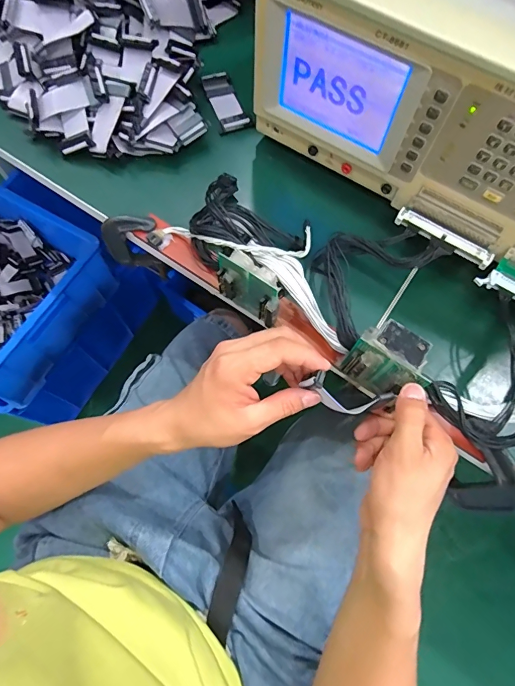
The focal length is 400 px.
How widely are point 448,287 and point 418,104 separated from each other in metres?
0.18

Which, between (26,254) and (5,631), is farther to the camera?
(26,254)

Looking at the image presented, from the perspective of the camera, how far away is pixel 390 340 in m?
0.32

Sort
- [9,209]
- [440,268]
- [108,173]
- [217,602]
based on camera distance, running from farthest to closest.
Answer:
[9,209]
[108,173]
[440,268]
[217,602]

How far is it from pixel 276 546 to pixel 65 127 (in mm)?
542

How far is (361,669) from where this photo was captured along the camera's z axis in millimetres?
307

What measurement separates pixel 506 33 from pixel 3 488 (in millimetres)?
556

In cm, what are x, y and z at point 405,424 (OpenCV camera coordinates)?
(11.0, 6.0, 29.7)

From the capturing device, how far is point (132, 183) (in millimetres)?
486

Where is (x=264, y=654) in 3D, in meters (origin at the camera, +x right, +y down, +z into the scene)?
(0.006, 0.297, 0.381)

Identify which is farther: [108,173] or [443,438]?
[108,173]

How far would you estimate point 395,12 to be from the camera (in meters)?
0.30

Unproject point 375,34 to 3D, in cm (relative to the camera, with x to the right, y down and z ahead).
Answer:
(9.3, -24.3, 31.4)

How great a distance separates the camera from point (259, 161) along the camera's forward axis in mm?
482

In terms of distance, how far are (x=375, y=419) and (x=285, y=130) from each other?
0.33 meters

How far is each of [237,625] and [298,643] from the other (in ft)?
0.21

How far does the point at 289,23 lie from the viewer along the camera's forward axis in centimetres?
35.1

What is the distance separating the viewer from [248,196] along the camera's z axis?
0.45 m

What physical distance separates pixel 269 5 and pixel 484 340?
369 mm

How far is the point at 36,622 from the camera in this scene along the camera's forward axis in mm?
263

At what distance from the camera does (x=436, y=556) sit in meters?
1.04

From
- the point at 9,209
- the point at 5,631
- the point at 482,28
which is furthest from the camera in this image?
the point at 9,209

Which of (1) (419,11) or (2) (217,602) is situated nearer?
(1) (419,11)
